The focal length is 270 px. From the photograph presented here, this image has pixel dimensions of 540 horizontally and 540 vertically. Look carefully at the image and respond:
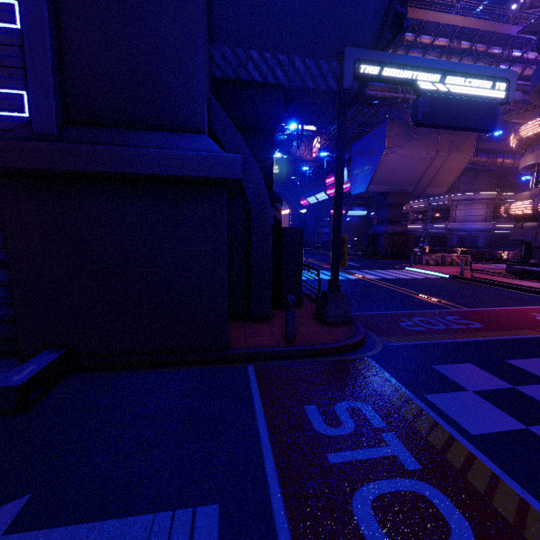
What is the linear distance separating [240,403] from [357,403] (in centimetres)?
186

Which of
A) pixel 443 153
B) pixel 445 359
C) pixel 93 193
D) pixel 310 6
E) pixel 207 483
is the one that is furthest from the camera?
pixel 443 153

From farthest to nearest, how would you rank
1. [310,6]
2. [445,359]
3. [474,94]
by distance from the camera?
[474,94]
[310,6]
[445,359]

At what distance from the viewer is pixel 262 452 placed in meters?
3.33

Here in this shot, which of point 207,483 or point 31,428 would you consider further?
point 31,428

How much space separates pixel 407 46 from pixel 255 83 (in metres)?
21.3

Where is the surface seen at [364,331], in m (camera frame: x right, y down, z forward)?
(2.48, 1.60, 7.05)

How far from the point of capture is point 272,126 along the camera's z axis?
9102 millimetres

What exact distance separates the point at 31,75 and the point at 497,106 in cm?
1122

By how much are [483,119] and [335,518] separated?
10141 millimetres

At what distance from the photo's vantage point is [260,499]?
2740 mm

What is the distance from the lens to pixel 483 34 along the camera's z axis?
70.8ft

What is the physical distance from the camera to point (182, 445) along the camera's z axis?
3.43 meters

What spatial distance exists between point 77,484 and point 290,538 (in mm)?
2286

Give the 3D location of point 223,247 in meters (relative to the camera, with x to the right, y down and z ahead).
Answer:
(-0.95, -0.45, 5.46)

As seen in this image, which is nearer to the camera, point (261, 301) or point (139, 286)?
point (139, 286)

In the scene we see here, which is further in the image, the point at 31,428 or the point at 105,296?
the point at 105,296

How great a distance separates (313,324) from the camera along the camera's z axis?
296 inches

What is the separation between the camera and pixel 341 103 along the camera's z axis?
23.3 feet

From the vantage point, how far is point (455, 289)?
13703 mm

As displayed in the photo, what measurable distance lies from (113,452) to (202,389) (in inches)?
61.5

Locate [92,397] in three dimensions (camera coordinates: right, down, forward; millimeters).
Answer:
(-2873, 2068, 4367)

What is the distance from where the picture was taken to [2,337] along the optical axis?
5324mm
